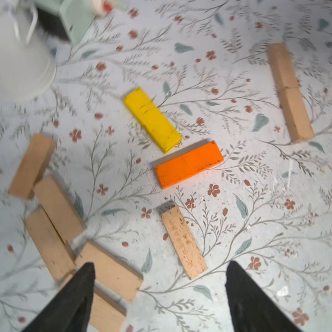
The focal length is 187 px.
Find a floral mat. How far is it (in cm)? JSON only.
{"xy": [295, 201], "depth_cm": 24.9}
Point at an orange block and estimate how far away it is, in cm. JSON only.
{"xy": [188, 164], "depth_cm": 23.8}
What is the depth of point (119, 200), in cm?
23.5
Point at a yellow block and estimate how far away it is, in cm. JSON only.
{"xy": [152, 119], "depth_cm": 24.7}
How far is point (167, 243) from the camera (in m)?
0.228
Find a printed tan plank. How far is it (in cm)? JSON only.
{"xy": [184, 241], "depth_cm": 21.6}
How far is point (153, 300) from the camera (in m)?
0.213
